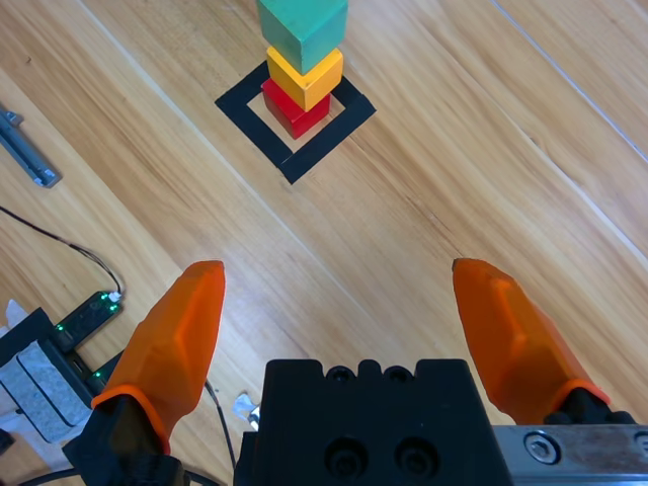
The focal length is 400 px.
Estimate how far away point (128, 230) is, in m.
0.340
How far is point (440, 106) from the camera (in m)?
0.358
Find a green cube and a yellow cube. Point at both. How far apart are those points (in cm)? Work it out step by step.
Green cube: pixel (305, 29), depth ≈ 23.3 cm
Yellow cube: pixel (309, 88), depth ≈ 27.7 cm
Difference in the image plane ≈ 1.7 cm
Depth difference = 27.7 − 23.3 = 4.4 cm
Distance = √(difference in the image plane² + depth difference²) = √(1.7² + 4.4²) = 4.7 cm
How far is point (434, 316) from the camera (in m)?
0.344
